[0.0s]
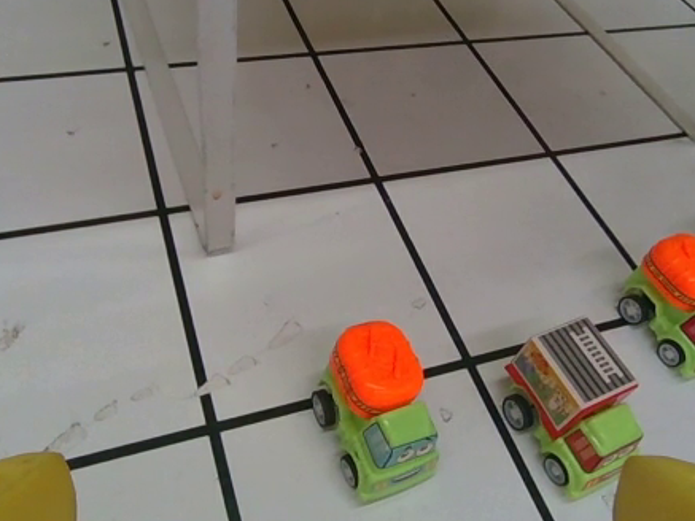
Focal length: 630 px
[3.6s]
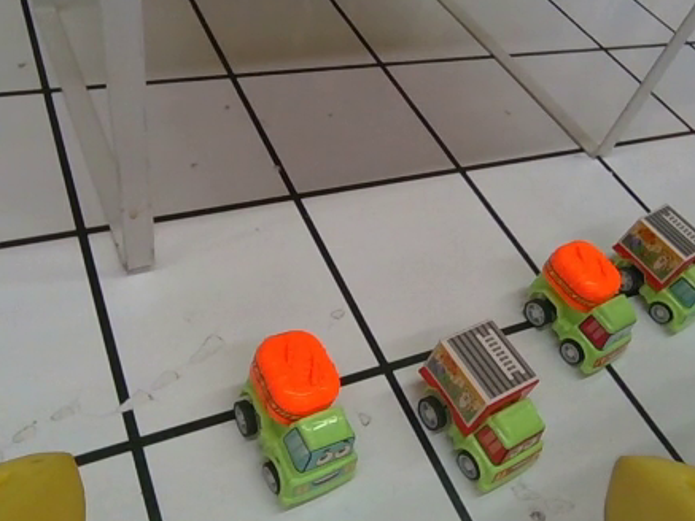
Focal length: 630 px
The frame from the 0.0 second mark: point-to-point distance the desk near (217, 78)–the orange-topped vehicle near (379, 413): 11.4cm
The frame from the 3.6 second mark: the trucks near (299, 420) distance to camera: 20.3cm
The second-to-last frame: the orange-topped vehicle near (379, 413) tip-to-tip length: 5.4cm
